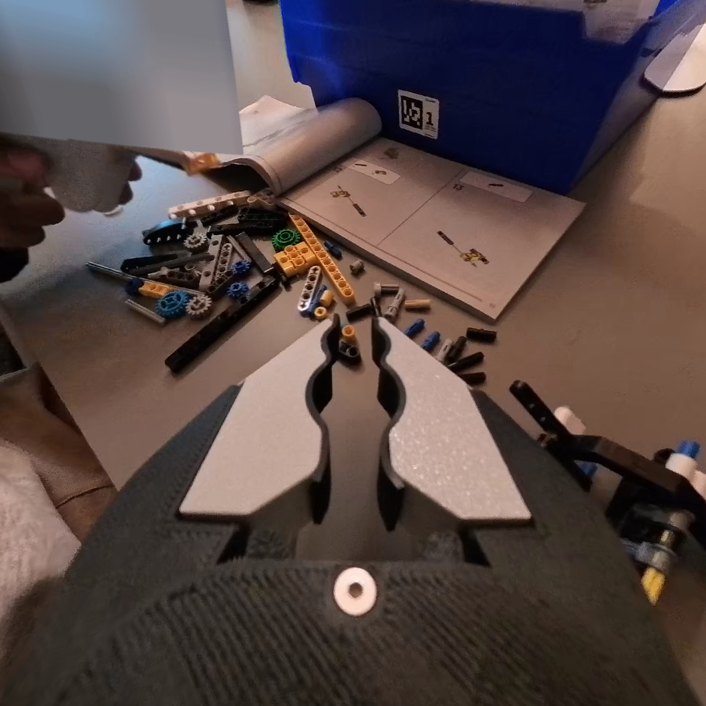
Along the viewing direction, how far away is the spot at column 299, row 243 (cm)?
I'd estimate 25.0 centimetres.
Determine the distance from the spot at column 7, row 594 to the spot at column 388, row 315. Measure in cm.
About 20.9 centimetres.
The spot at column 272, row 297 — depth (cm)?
Approximately 23.5 centimetres.
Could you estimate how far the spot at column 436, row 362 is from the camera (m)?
Estimated at 0.104 metres.
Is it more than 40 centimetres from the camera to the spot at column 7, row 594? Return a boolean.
false
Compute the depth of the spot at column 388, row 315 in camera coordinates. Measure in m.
Depth: 0.208 metres.
